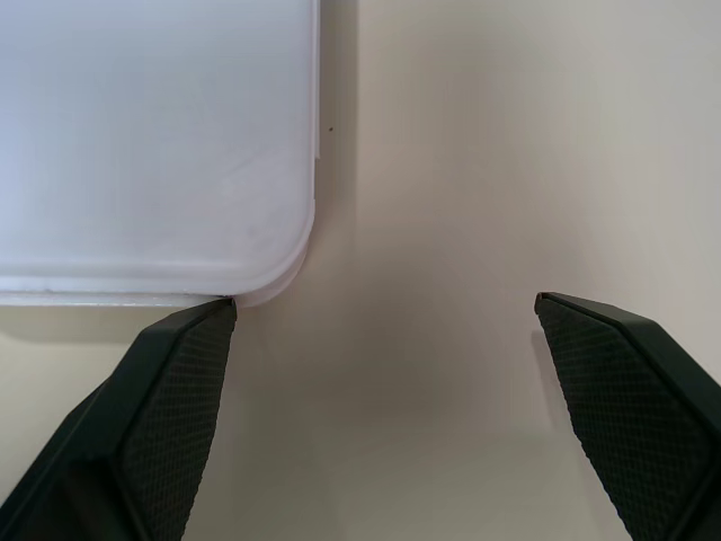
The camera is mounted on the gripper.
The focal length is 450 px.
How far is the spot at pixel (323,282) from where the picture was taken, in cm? 11.3 cm
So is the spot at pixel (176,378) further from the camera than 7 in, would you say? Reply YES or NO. NO
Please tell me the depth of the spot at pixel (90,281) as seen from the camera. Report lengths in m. 0.093 m
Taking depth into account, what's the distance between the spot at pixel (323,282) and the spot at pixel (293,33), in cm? 6.0 cm
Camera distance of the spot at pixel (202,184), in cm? 9.9 cm
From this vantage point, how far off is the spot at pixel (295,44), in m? 0.104 m
